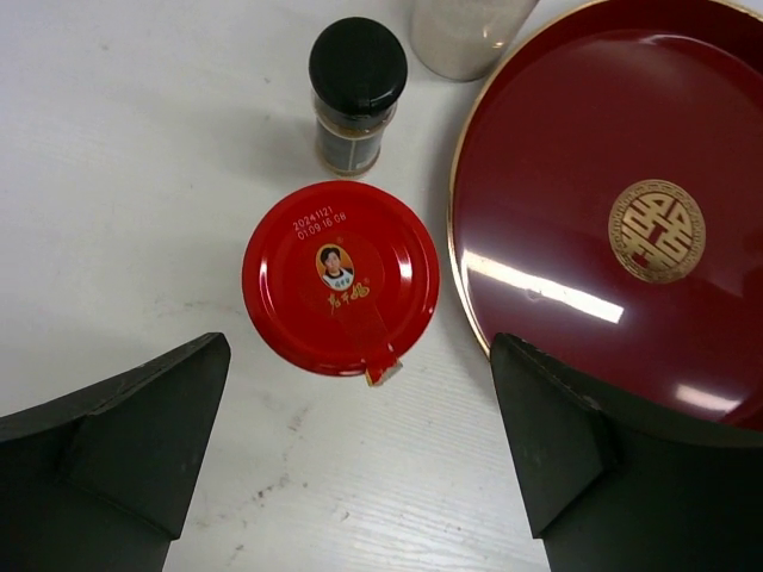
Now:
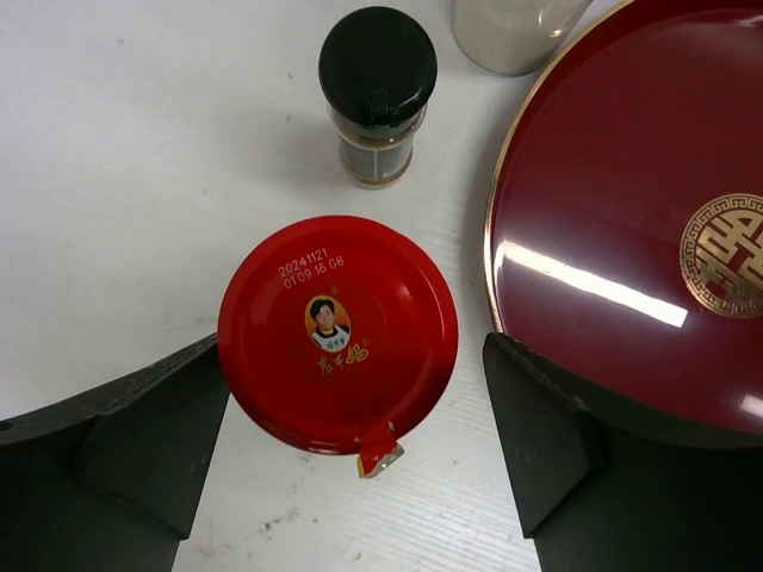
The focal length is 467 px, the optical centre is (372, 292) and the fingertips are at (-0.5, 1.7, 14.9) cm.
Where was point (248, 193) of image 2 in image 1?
[232, 186]
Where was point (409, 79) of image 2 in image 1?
[385, 76]
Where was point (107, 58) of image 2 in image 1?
[92, 63]
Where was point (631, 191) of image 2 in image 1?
[566, 179]
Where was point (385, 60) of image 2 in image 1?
[365, 60]
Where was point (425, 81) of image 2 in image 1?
[397, 79]
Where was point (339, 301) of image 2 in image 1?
[343, 249]
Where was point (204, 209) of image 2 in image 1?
[191, 201]
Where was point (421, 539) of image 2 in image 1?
[402, 494]
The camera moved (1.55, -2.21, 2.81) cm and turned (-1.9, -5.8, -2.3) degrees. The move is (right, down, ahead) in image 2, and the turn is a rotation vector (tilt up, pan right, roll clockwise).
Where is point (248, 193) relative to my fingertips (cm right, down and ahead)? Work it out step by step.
Same point in image 1: (232, 186)
Lens distortion: small
Corrected for the turn = (232, 186) rotated by (1.9, 5.8, 2.3) degrees = (286, 168)
Disparity in x = 286 - 248 = 38 px
Pixels from centre = 286 - 372 = -86 px
Depth = (focal length * move right - pixels from centre * move ahead) / disparity = (467 * 1.55 - (-86) * 2.81) / 38 = (723.85 - (-241.66)) / 38 = 965.51 / 38 = 25.4 cm
Right of the camera = (x - centre x) * depth / focal length = (248 - 372) * 25.4 / 467 = -6.7 cm
Down from the camera = (y - centre y) * depth / focal length = (193 - 292) * 25.4 / 467 = -5.4 cm
Offset = (right, down, depth) - fingertips = (-6.7, -5.4, 25.4) - (-0.5, 1.7, 14.9) = (-6.2, -7.1, 10.5) cm
Between the fingers? no
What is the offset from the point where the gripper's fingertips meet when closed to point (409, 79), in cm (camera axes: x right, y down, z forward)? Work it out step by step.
Same point in image 1: (385, 76)
Lens distortion: small
Corrected for the turn = (385, 76) rotated by (1.9, 5.8, 2.3) degrees = (442, 57)
Disparity in x = 442 - 409 = 33 px
Pixels from centre = 442 - 372 = 70 px
Depth = (focal length * move right - pixels from centre * move ahead) / disparity = (467 * 1.55 - 70 * 2.81) / 33 = (723.85 - 196.7) / 33 = 527.15 / 33 = 16.0 cm
Right of the camera = (x - centre x) * depth / focal length = (409 - 372) * 16.0 / 467 = 1.3 cm
Down from the camera = (y - centre y) * depth / focal length = (79 - 292) * 16.0 / 467 = -7.3 cm
Offset = (right, down, depth) - fingertips = (1.3, -7.3, 16.0) - (-0.5, 1.7, 14.9) = (1.8, -9.0, 1.1) cm
Between the fingers? no
